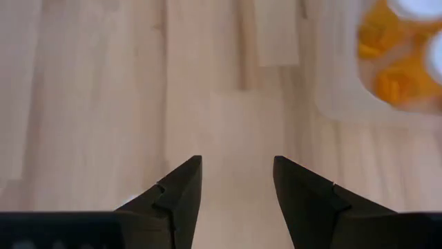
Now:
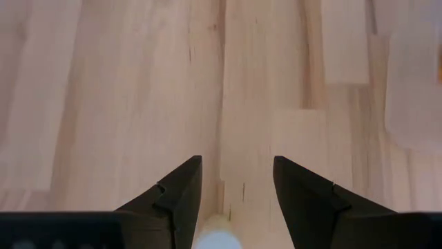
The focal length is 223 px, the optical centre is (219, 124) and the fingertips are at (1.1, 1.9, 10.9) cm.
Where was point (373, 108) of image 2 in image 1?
[303, 85]
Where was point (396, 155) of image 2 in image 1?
[325, 127]
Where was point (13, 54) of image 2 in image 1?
out of view
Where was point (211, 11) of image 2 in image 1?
[156, 11]
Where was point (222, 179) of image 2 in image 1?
[166, 159]
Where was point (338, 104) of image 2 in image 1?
[271, 83]
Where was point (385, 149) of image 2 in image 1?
[315, 121]
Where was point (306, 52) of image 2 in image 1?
[241, 40]
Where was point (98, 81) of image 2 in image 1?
[58, 82]
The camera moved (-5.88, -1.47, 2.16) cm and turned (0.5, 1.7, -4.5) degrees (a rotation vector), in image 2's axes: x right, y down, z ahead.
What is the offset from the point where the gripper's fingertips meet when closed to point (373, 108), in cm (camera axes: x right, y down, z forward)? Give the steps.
Same point in image 1: (303, 85)
Lens distortion: small
Corrected for the turn = (303, 85) rotated by (-0.5, -1.7, 4.5) degrees = (298, 94)
Disparity in x = 298 − 373 = -75 px
Pixels from centre = 298 − 219 = 79 px
Depth = (focal length × move right − pixels from centre × move ahead) / disparity = (223 × (-5.88) − 79 × 2.16) / (-75) = (-1311.24 − 170.64) / (-75) = -1481.88 / (-75) = 19.8 cm
Right of the camera = (x − centre x) × depth / focal length = (373 − 219) × 19.8 / 223 = 13.7 cm
Down from the camera = (y − centre y) × depth / focal length = (108 − 124) × 19.8 / 223 = -1.4 cm
Offset = (right, down, depth) − fingertips = (13.7, -1.4, 19.8) − (1.1, 1.9, 10.9) = (12.6, -3.3, 8.9) cm
Between the fingers? no
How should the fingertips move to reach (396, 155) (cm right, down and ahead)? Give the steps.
Same point in image 1: (325, 127)
Lens distortion: small
Corrected for the turn = (325, 127) rotated by (-0.5, -1.7, 4.5) degrees = (316, 137)
Disparity in x = 316 − 396 = -80 px
Pixels from centre = 316 − 219 = 97 px
Depth = (focal length × move right − pixels from centre × move ahead) / disparity = (223 × (-5.88) − 97 × 2.16) / (-80) = (-1311.24 − 209.52) / (-80) = -1520.76 / (-80) = 19.0 cm
Right of the camera ≈ 15.3 cm
Down from the camera ≈ 2.7 cm
Offset = (right, down, depth) − fingertips = (15.3, 2.7, 19.0) − (1.1, 1.9, 10.9) = (14.2, 0.8, 8.1) cm
Between the fingers? no
